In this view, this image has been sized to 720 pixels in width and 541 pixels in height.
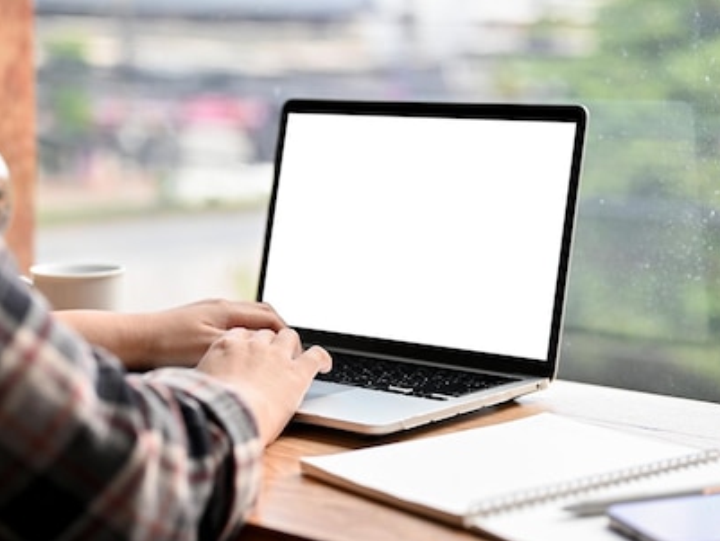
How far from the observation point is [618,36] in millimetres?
1496

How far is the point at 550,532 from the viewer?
2.79 feet

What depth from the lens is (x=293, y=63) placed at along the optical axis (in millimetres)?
1750

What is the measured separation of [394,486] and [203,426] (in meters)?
0.17

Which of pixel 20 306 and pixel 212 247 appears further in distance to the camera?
pixel 212 247

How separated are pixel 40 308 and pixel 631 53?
95cm

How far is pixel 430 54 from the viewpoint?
1.65 metres

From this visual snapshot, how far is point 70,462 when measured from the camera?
27.8 inches

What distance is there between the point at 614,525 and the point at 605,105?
0.76m

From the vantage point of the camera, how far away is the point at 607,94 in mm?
1510

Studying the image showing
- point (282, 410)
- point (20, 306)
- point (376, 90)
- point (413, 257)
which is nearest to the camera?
point (20, 306)

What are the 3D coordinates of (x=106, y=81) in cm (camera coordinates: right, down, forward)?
(-36, -27, 188)

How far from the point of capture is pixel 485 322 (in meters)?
1.25

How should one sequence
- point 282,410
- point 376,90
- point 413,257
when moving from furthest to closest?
point 376,90
point 413,257
point 282,410

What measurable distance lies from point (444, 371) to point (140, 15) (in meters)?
0.85

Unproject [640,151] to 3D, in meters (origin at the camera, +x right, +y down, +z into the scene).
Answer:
(0.31, -0.13, 1.49)

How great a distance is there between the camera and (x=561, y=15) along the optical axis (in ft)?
5.04

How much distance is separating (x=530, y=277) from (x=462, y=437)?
9.4 inches

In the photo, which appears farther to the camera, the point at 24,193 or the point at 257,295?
the point at 24,193

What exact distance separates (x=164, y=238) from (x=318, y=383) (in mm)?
732

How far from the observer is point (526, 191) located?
1260 millimetres

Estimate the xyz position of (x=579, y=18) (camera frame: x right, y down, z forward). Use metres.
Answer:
(0.25, -0.29, 1.52)

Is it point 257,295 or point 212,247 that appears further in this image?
point 212,247
